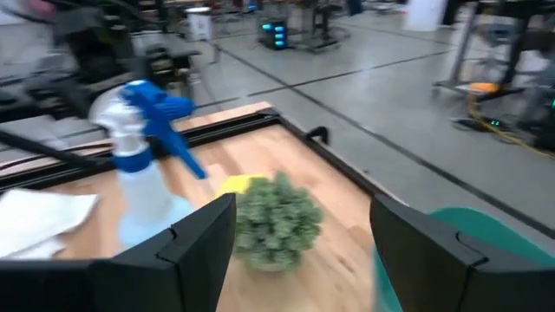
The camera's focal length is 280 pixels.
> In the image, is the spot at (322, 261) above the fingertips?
No.
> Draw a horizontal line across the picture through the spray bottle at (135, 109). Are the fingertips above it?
No.
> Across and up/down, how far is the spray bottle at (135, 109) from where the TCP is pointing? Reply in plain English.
Slide 13.7 cm left and 0.7 cm up.
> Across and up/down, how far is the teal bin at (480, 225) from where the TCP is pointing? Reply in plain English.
Slide 25.7 cm right and 15.9 cm down.
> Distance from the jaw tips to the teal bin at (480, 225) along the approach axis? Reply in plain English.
Approx. 21.9 cm.
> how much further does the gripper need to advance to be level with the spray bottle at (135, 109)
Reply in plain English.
Approximately 15.3 cm.
